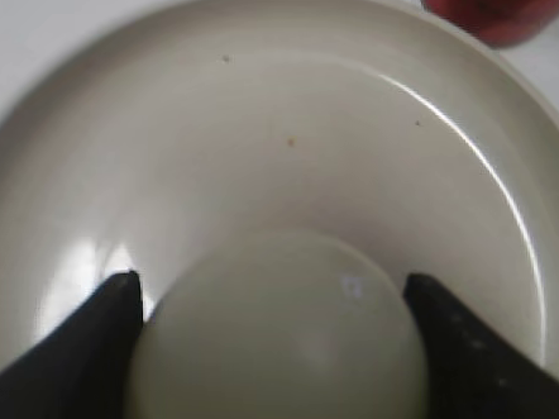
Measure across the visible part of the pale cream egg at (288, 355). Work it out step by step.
Physical size ~ 4.6 cm
Endpoints: (134, 355), (424, 355)
Size in the image = 424 - 134 = 290 px
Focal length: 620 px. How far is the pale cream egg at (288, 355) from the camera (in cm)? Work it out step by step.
Depth = focal length * physical size / size in the image = 620 * 4.6 / 290 = 9.8 cm
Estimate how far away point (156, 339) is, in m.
0.098
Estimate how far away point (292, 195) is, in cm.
20.9
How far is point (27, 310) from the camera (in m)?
0.191
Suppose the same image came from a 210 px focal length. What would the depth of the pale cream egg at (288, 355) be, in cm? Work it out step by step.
Depth = focal length * physical size / size in the image = 210 * 4.6 / 290 = 3.3 cm
